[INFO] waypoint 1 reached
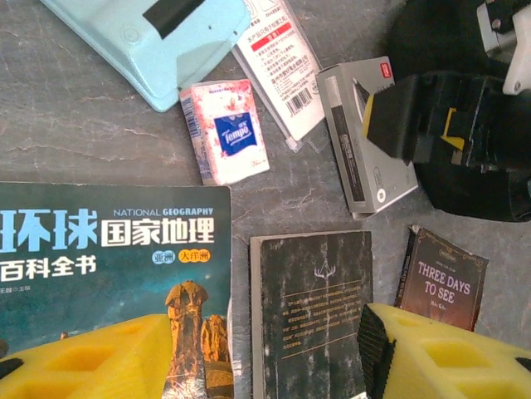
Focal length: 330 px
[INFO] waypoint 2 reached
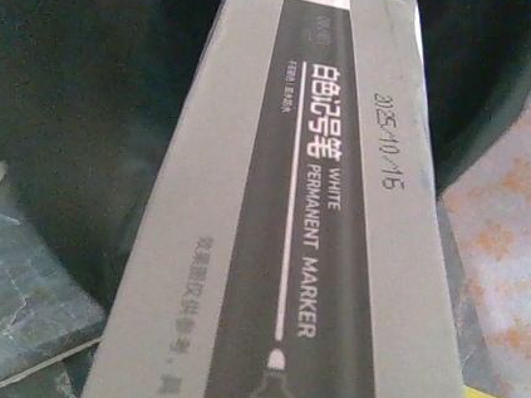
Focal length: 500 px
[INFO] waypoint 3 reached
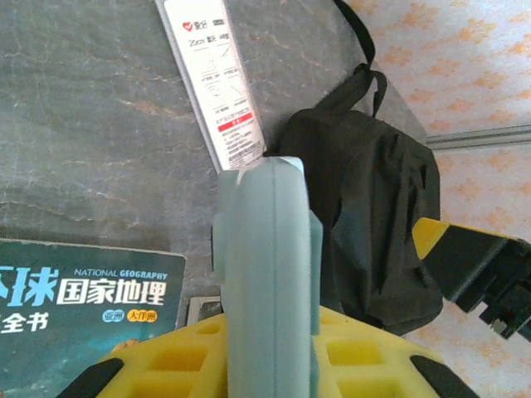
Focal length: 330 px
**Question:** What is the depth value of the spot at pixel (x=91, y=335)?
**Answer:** Depth: 24.1 centimetres.

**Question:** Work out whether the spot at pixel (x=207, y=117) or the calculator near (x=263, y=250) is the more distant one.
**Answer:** The more distant is the spot at pixel (x=207, y=117).

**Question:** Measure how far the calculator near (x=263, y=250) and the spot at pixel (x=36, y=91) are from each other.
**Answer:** Estimated: 24.9 centimetres.

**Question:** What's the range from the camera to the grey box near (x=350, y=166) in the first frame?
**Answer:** Depth: 33.1 centimetres.

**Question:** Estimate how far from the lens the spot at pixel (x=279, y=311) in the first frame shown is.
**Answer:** Around 28.3 centimetres.

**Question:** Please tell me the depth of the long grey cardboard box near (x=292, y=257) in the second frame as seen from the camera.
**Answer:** Looks like 6.9 centimetres.

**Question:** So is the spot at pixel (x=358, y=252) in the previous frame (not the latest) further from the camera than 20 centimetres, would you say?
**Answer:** no

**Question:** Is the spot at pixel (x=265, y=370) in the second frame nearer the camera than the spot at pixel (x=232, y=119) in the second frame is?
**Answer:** yes

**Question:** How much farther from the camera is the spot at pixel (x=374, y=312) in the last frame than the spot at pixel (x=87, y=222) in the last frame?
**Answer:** Something like 17.8 centimetres.

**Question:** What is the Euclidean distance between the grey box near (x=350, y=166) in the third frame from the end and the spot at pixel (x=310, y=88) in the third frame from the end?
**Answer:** That's roughly 8.7 centimetres.

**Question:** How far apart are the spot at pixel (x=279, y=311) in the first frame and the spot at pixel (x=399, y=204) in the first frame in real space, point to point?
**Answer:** About 21.4 centimetres.

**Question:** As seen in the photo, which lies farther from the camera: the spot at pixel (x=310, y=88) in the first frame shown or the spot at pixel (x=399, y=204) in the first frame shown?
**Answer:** Looks like the spot at pixel (x=399, y=204) in the first frame shown.

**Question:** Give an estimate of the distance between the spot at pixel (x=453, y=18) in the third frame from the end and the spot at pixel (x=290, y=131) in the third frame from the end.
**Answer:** Looks like 19.9 centimetres.

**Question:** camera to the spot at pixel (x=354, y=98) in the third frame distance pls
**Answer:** It's 54.1 centimetres away.

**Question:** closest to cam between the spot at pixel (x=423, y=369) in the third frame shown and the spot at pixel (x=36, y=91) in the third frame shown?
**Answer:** It looks like the spot at pixel (x=423, y=369) in the third frame shown is nearer.

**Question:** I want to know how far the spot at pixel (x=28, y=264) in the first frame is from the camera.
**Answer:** The spot at pixel (x=28, y=264) in the first frame sits about 19.6 centimetres away.

